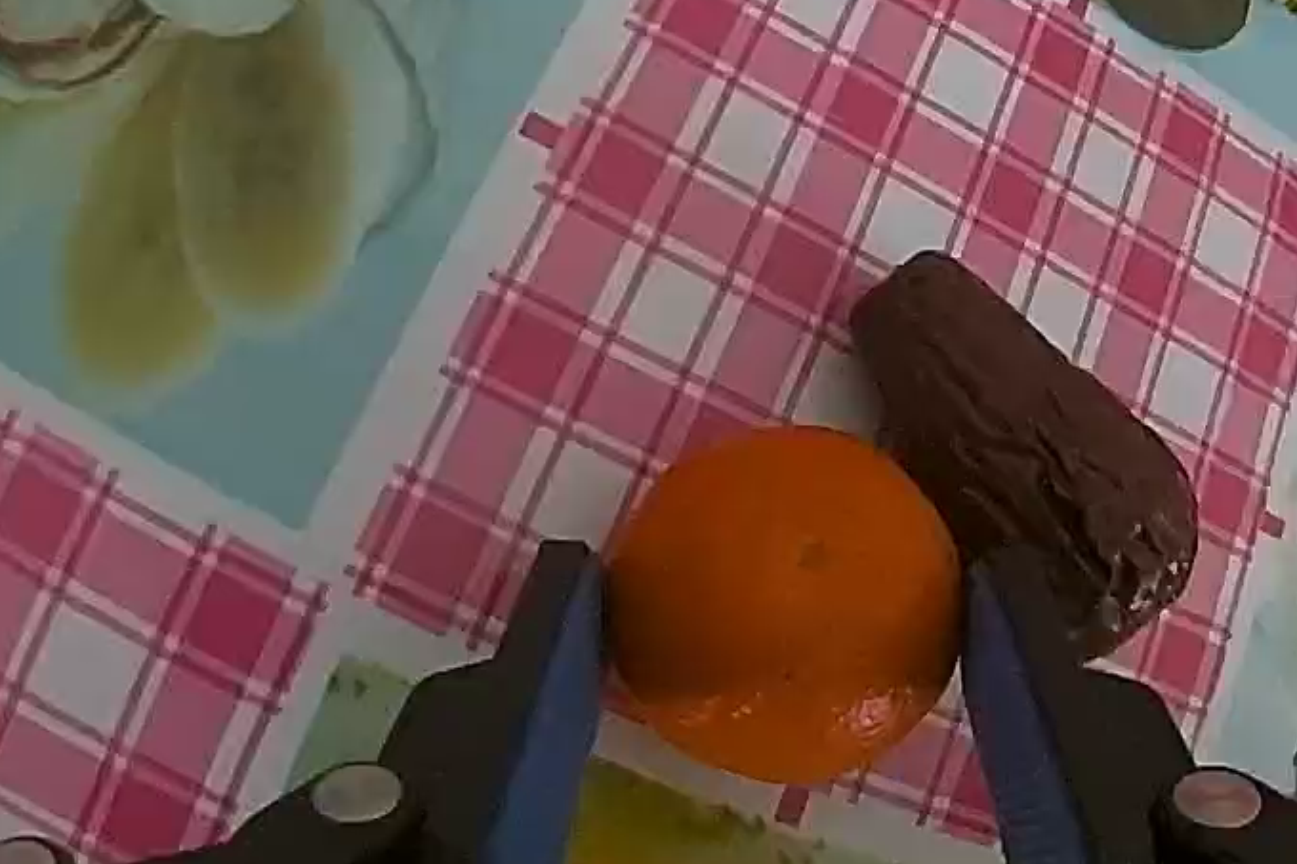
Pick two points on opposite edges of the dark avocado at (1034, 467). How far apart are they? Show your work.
Real size ≈ 5.4 cm
Opposite edges: (867, 288), (1166, 609)
Size in the image = sqrt((1166 - 867)^2 + (609 - 288)^2) = 439 px
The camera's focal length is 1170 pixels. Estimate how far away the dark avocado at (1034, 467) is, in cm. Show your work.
Distance from the camera = focal length * real size / size in the image = 1170 * 5.4 / 439 = 14.4 cm
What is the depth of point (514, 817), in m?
0.078
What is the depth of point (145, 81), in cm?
12.9
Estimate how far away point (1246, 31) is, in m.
0.197
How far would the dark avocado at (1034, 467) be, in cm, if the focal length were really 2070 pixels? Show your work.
Distance from the camera = focal length * real size / size in the image = 2070 * 5.4 / 439 = 25.5 cm
